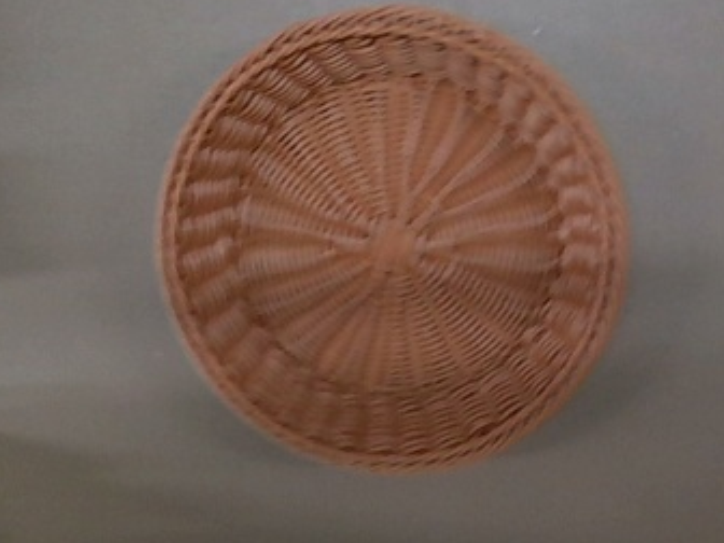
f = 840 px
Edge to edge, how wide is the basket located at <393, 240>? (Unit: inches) ~11.6 in.
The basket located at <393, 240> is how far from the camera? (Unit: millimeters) ~561 mm.
